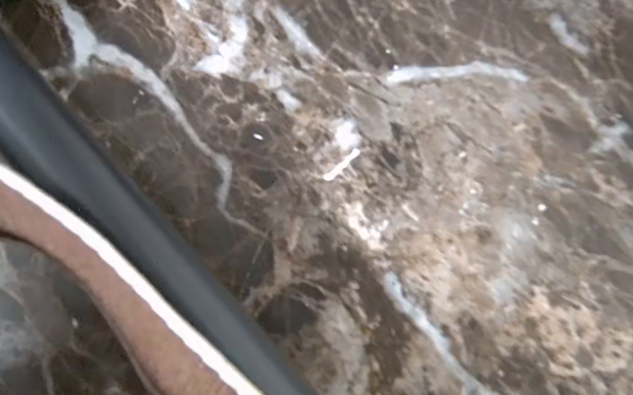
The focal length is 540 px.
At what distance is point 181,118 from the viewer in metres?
0.162

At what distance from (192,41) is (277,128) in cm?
3.6

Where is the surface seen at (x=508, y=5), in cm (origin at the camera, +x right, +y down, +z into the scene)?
(5.9, -5.3, 16.3)

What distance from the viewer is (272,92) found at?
162 mm

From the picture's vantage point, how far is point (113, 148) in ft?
0.530

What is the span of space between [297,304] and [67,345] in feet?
0.204

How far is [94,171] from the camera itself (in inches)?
4.75

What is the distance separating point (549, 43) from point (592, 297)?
0.071 meters

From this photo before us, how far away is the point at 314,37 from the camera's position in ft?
0.542

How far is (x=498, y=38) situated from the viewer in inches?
6.31

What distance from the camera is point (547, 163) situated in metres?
0.149

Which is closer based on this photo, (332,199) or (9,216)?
(9,216)

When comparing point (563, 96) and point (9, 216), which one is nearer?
point (9, 216)

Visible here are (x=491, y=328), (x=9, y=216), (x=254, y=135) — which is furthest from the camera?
(x=254, y=135)

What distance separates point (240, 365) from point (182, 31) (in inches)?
3.95

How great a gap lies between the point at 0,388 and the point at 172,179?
0.223 feet

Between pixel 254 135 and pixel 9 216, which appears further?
pixel 254 135

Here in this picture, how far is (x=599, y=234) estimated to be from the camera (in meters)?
0.143

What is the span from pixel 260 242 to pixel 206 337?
4.4 centimetres

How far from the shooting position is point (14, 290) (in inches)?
6.02

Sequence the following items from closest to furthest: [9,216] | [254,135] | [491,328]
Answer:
1. [9,216]
2. [491,328]
3. [254,135]

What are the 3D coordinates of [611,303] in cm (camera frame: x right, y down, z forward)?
(8.2, 2.7, 13.8)

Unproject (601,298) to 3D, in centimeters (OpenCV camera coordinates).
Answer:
(7.9, 2.6, 13.8)
